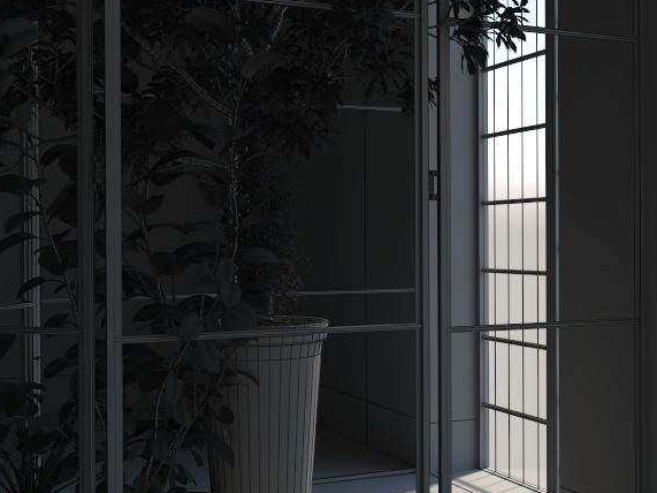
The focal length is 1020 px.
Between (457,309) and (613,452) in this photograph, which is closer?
(613,452)

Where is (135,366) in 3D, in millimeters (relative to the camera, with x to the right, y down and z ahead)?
(-748, 469, 4065)

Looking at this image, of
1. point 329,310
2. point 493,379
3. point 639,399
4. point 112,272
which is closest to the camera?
point 112,272

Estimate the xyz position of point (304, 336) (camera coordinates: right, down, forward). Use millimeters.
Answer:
(-97, 374, 4249)

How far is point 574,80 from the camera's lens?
14.7 feet

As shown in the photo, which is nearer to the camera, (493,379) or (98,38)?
(98,38)

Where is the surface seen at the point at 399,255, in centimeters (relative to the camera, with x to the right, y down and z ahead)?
(47, 6, 668)

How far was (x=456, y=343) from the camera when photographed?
20.8 feet

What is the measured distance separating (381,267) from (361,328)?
3.38 meters

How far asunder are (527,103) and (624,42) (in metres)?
1.88

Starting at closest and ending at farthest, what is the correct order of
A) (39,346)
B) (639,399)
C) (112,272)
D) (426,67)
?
1. (112,272)
2. (426,67)
3. (639,399)
4. (39,346)

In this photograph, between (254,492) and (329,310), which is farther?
(329,310)

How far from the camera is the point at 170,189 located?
9.27m

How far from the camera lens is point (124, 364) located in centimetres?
406

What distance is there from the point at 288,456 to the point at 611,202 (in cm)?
172

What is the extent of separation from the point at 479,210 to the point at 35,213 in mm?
2880

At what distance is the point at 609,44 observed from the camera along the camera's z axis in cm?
424

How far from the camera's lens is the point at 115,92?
3286mm

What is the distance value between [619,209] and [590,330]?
561 millimetres

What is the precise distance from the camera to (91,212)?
3274 millimetres

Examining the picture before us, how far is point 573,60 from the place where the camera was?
4.48 m

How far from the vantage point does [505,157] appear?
612cm

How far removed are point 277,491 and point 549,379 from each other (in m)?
2.00
